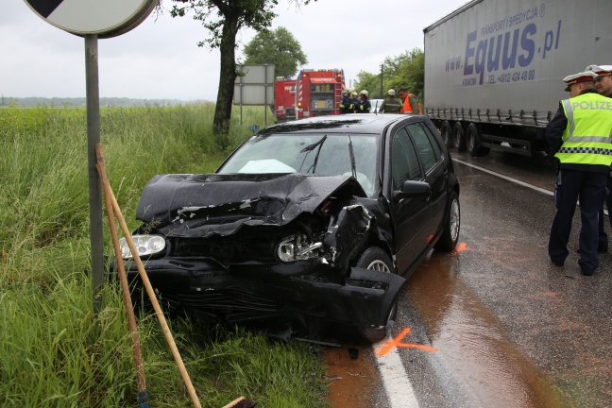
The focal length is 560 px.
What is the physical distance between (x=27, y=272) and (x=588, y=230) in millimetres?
5026

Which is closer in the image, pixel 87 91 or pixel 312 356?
pixel 87 91

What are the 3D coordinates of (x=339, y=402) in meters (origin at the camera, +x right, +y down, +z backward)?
(0.19, 1.14, -3.22)

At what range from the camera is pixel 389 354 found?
3875 mm

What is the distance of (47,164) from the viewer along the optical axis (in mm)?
6582

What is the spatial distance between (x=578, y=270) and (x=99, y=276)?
473 cm

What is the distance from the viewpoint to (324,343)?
12.3 feet

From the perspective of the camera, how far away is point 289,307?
3439mm

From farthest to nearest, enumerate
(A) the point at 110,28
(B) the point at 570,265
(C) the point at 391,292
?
(B) the point at 570,265 > (C) the point at 391,292 > (A) the point at 110,28

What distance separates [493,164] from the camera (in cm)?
1460

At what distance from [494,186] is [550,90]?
2.33 metres

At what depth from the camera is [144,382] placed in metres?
2.81

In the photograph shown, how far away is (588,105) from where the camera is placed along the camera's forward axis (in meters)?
5.50

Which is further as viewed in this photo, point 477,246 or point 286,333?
point 477,246

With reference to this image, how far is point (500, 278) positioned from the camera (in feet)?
18.2

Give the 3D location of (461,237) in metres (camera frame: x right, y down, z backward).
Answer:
(2.01, 0.43, -7.24)

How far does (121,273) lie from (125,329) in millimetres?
447

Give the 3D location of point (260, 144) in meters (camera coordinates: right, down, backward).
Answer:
(-0.43, -0.56, -5.25)

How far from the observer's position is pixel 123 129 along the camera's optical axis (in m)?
11.4

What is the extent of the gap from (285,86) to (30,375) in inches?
1395

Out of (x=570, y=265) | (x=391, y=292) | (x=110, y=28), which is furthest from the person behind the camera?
(x=570, y=265)

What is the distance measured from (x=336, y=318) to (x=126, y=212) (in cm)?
288

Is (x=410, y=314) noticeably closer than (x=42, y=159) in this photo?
Yes
